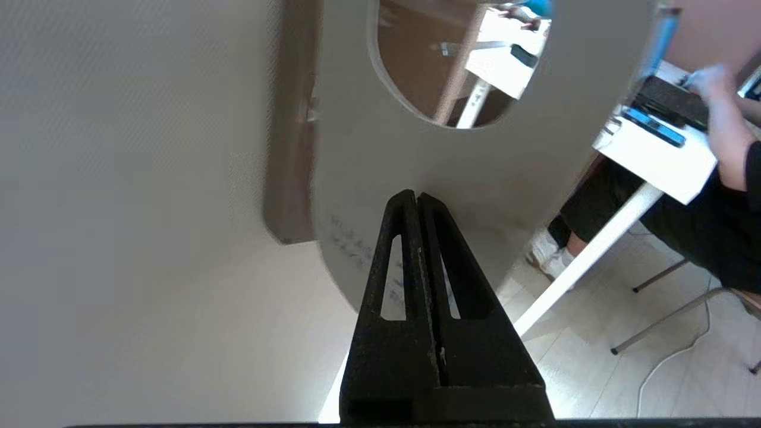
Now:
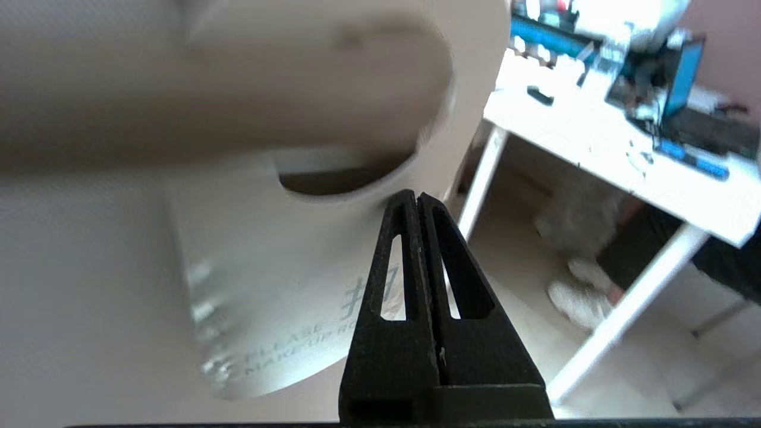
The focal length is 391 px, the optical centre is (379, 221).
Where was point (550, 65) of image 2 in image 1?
[533, 29]
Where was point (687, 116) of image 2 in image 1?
[655, 86]
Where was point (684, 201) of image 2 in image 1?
[646, 164]
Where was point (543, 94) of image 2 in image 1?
[525, 52]
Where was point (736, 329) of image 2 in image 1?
[670, 285]
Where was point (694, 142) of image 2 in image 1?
[658, 112]
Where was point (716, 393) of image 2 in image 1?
[647, 338]
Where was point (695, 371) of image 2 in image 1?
[632, 320]
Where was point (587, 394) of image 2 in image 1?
[540, 337]
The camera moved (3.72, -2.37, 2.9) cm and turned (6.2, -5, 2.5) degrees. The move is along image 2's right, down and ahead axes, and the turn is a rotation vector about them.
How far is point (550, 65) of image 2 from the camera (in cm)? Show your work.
Same point in image 1: (533, 29)
Lens distortion: small
With the camera's turn undone = (533, 29) rotated by (-6.2, 5, -2.5) degrees = (558, 66)
Shift in x = 558 - 550 = 8 px, too small to triangulate
Depth by eye ≈ 109.6 cm
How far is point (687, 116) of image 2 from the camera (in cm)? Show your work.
Same point in image 1: (655, 86)
Lens distortion: small
With the camera's turn undone = (655, 86) rotated by (-6.2, 5, -2.5) degrees = (693, 112)
Shift in x = 693 - 687 = 6 px, too small to triangulate
Depth by eye ≈ 101.5 cm
